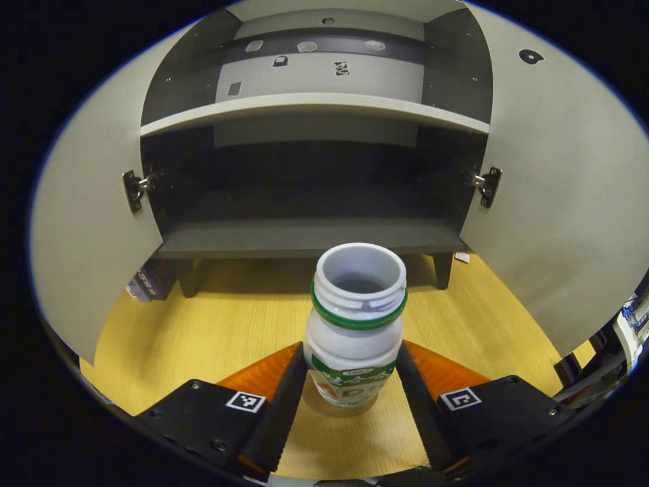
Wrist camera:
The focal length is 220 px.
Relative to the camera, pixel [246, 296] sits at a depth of 34.5 centimetres.
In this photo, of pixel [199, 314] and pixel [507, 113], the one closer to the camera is pixel [507, 113].
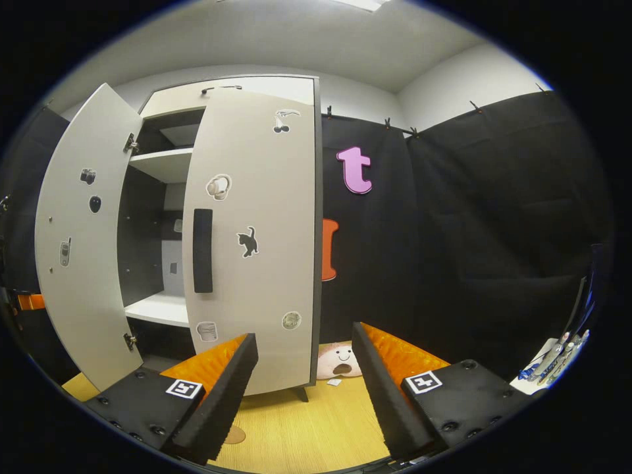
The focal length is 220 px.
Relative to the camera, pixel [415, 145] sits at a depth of 109.2 centimetres.
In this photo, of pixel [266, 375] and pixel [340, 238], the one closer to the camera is pixel [266, 375].
